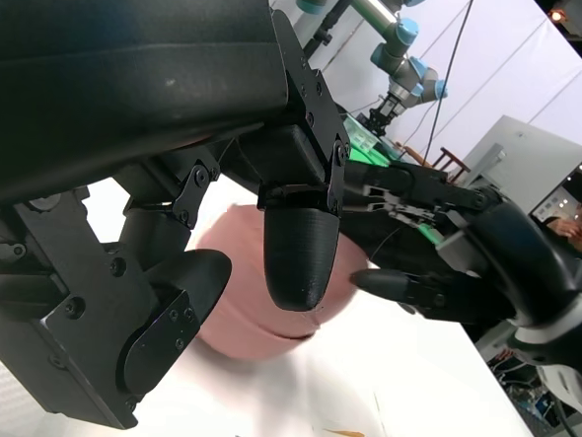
**Question:** Find the real distance, not the image one, between pixel <392, 48> and pixel <514, 154>. Give it in cm. Tell me briefly.
**Answer:** 67 centimetres

**Question:** I want to know how far pixel <458, 49> is from the camera. Give it in cm. Tell me briefly.
**Answer:** Its depth is about 196 centimetres.

**Question:** Is pixel <356, 215> or is pixel <370, 33> the farther one from the camera? Tell me briefly.
**Answer:** Pixel <370, 33>, by depth.

**Question:** What's the straight distance from pixel <347, 93> over to pixel <458, 49>, in cm? Tell me briefly.
**Answer:** Just about 64 centimetres.

**Question:** Could you estimate how far pixel <392, 48> is from the camera, in cm? Tell me briefly.
**Answer:** The depth is 126 centimetres.

**Question:** Pixel <514, 154> or pixel <483, 252>: which one is nearer the camera? Tell me briefly.
**Answer:** That's pixel <483, 252>.

